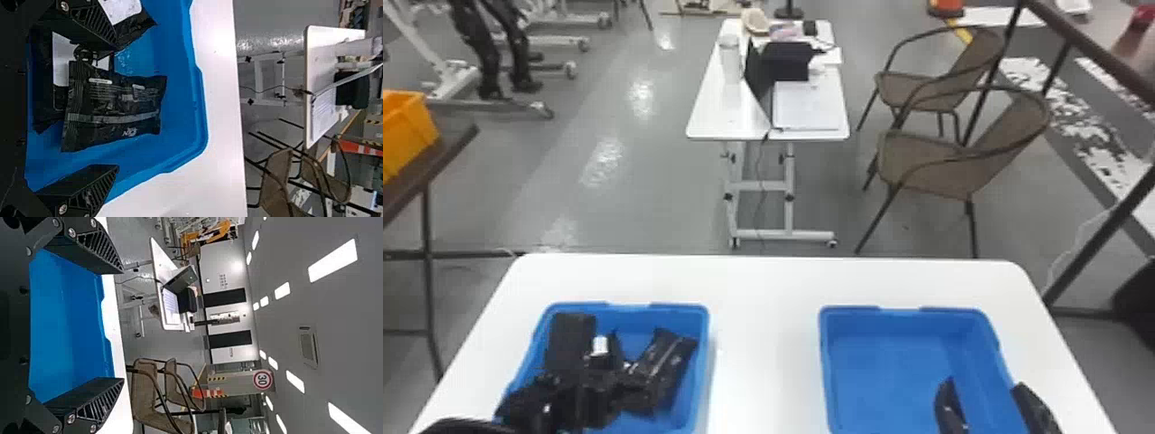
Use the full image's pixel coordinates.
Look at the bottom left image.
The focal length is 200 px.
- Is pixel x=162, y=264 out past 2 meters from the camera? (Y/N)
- N
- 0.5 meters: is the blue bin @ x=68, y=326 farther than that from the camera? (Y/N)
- N
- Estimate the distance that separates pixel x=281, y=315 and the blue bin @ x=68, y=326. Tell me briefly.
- distance from pixel x=281, y=315 to the blue bin @ x=68, y=326 is roughly 5.87 meters
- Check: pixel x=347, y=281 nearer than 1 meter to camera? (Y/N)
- N
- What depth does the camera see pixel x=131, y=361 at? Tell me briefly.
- Pixel x=131, y=361 appears at a camera distance of 2.22 meters.
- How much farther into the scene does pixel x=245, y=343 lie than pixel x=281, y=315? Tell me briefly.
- With pixel x=281, y=315 set to zero depth, pixel x=245, y=343 sits at 3.44 meters.
